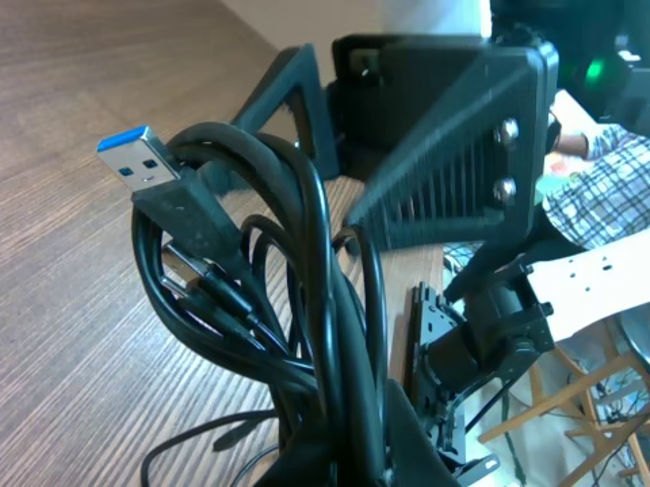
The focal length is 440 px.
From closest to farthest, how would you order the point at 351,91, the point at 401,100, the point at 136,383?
the point at 401,100 < the point at 351,91 < the point at 136,383

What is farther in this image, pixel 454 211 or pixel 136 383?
pixel 136 383

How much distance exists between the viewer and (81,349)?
309 millimetres

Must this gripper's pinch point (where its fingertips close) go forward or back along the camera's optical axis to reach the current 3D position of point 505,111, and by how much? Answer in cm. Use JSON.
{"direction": "forward", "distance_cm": 4.1}

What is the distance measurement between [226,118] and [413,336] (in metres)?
0.373

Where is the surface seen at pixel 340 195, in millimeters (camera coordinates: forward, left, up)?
(654, -25, 71)

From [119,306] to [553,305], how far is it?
0.359 meters

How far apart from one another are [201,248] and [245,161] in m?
0.031

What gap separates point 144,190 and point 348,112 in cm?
13.5

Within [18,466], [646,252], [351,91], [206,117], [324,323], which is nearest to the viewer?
[324,323]

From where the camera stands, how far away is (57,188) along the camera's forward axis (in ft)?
1.238

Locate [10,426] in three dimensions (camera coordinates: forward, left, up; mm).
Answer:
(261, 176, -103)

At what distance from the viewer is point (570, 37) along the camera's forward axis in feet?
0.708

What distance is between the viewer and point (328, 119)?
0.708ft

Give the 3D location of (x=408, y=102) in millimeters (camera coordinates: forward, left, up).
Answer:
(184, -36, 60)

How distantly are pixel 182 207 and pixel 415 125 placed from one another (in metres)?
0.116

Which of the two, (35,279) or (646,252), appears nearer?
(35,279)

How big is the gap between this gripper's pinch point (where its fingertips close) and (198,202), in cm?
5.8

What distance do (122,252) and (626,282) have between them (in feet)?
1.408

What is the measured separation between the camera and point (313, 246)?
83 mm

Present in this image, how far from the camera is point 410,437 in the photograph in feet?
0.215

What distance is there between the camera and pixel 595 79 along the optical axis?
218 millimetres

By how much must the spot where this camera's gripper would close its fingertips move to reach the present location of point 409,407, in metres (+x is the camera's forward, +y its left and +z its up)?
(-0.020, -0.007, 0.005)

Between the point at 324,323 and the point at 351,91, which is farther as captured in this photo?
the point at 351,91

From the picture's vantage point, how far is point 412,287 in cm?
60.6

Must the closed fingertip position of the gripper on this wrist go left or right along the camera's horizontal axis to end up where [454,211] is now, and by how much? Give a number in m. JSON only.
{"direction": "right", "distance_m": 0.036}

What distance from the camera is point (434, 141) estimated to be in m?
0.130
